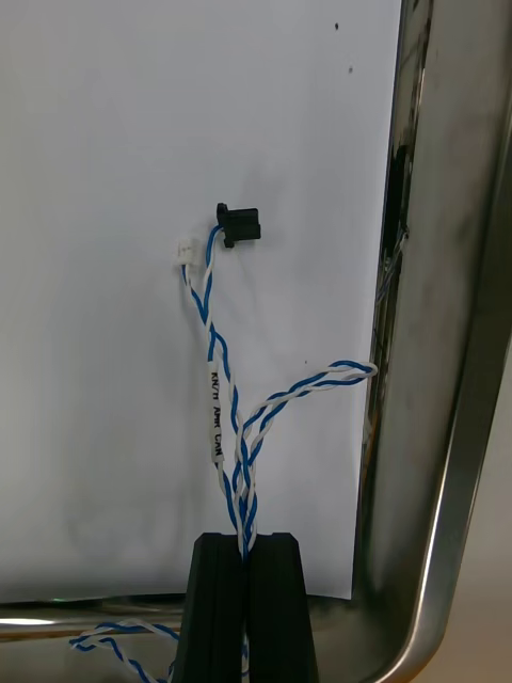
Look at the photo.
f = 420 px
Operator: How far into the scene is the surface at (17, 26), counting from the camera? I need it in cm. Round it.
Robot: It's about 10 centimeters away.
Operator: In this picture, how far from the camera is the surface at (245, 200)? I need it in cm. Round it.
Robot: Its depth is about 11 centimeters.
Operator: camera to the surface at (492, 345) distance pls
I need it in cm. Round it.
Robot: Somewhere near 10 centimeters.
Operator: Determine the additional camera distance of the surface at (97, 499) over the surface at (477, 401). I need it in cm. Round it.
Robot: Approximately 4 centimeters.
